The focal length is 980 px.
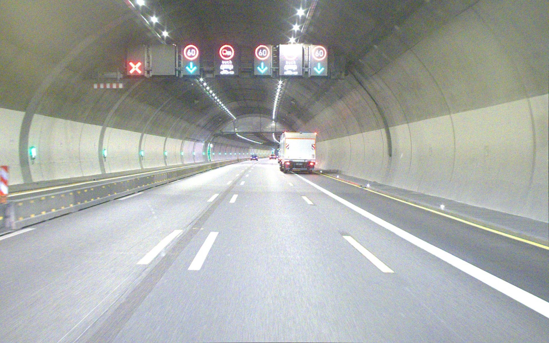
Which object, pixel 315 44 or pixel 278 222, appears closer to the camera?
pixel 278 222

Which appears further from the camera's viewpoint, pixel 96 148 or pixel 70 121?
pixel 96 148

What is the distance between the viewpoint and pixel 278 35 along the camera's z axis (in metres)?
53.2

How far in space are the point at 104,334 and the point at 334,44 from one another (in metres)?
40.5

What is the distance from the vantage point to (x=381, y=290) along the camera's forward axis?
447 inches

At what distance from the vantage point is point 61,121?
4609 centimetres

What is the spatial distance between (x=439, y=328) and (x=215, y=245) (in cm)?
790

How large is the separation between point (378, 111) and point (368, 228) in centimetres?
3449

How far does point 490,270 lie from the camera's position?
13798 mm

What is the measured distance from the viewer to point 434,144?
40.7 m

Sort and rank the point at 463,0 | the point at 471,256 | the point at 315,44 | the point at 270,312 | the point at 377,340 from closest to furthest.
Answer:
1. the point at 377,340
2. the point at 270,312
3. the point at 471,256
4. the point at 463,0
5. the point at 315,44

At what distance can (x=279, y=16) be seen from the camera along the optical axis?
1813 inches

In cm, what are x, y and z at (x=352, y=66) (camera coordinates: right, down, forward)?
(415, -522, 5055)

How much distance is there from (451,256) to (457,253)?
781mm

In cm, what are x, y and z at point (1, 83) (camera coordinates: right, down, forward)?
(-951, -295, 3439)

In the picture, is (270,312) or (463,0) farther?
(463,0)

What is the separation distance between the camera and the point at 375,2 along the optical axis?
109 ft

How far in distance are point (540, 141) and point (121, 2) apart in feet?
60.6

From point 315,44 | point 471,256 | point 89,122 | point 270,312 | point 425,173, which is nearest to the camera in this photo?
point 270,312

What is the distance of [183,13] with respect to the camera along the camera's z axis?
44.4 metres

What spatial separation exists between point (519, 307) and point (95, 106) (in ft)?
147

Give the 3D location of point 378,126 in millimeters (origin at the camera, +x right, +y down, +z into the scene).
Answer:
(6368, -2483, 59033)

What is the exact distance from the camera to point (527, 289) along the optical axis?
11642 millimetres
